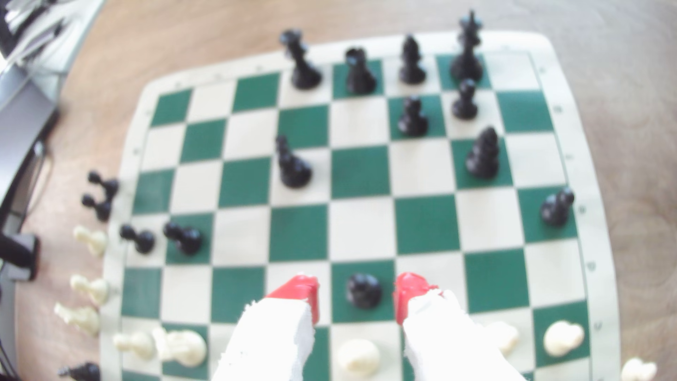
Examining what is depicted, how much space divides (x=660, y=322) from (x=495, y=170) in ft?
0.514

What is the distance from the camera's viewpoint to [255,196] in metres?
0.269

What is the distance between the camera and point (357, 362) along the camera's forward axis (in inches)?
8.22

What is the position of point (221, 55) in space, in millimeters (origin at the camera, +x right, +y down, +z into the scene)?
(-111, -119, 328)

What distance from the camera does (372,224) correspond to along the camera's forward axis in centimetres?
25.2

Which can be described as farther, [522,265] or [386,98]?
[386,98]

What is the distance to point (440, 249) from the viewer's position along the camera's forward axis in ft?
0.789

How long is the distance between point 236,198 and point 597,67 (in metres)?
0.287

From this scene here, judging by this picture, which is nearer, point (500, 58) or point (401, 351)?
point (401, 351)

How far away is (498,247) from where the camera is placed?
23.6 centimetres

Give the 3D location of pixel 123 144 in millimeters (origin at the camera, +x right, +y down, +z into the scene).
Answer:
(-189, -45, 306)

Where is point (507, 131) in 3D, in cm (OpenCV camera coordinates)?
(9.9, -4.4, 26.5)

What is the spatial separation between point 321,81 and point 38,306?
30.7 cm

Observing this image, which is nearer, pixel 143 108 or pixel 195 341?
pixel 195 341

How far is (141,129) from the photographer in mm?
308

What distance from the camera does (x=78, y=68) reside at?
1.206 ft

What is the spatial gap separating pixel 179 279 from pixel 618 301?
0.275 metres

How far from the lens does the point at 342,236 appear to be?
9.88 inches

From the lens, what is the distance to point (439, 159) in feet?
0.862

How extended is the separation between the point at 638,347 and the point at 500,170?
15.1cm

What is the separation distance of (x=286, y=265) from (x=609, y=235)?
199 millimetres
